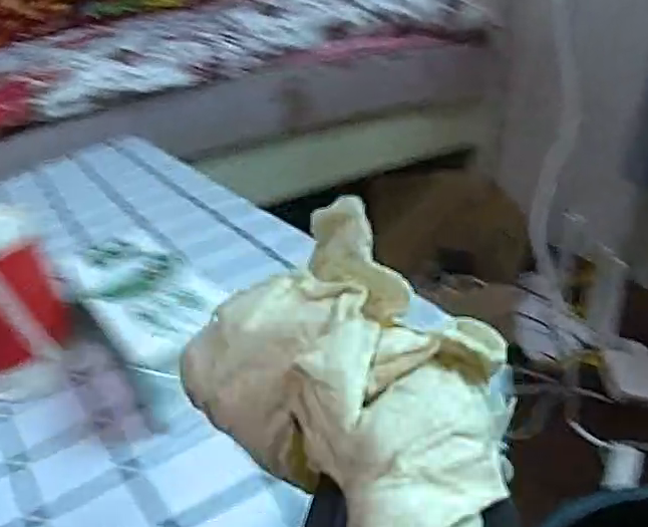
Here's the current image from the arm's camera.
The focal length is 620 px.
Q1. Of point (226, 513) and point (235, 182), is the latter farther from the camera? Yes or no?
A1. yes

Q2. Estimate the true distance between point (235, 182) and point (226, 513). I need it in centimeters.
A2. 69.2 cm

Q3. If you measured straight from point (584, 208) to point (613, 293) with a ruler, what would you get in centimeters?
A3. 21.4 cm

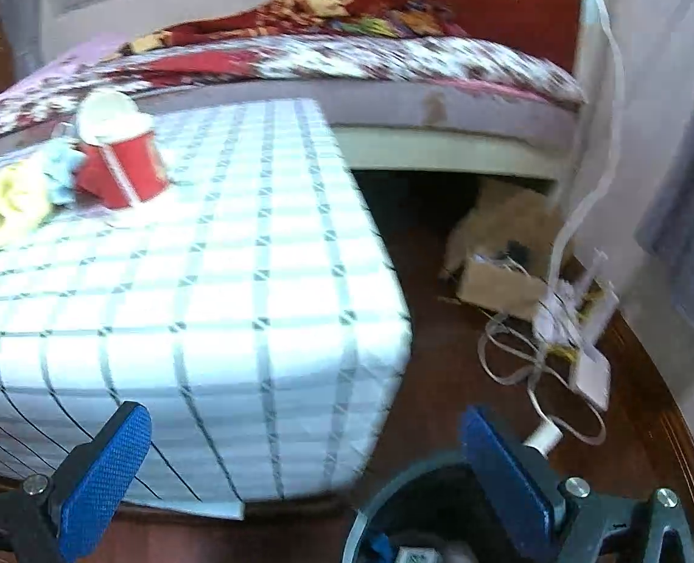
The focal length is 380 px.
Q4. Of point (350, 439) and point (186, 511), is the latter farther from the camera? Yes or no?
A4. yes

Q5. Estimate the true distance between point (126, 217) and point (186, 511). I need it in centimeters.
A5. 36.7 cm

Q6. If you measured straight from point (350, 439) to point (171, 103) with a ruler, what would you get in centimeters?
A6. 65.0 cm

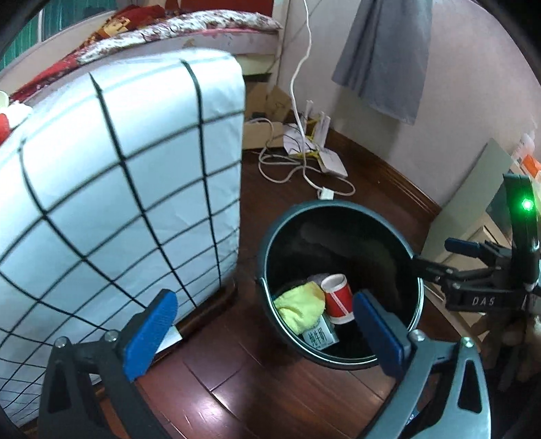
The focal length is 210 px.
Q7. Of point (230, 290) and point (152, 217), is the latter farther from the camera? Yes or no?
A7. no

Q8. Estimate the true distance between point (152, 217) and point (111, 198). I need it in centimeters.
A8. 3.4 cm

Q9. If you measured straight from point (141, 365) to point (230, 290) with a ruler, what would you get in centimeters?
A9. 30.5 cm

